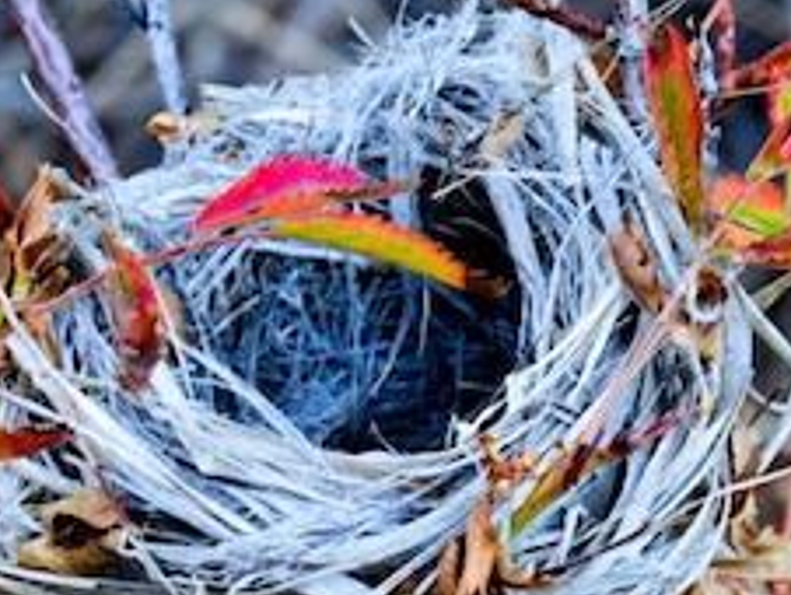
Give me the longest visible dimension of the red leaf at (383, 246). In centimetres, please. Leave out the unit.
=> 2.3
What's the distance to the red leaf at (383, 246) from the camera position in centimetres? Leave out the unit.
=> 34.4
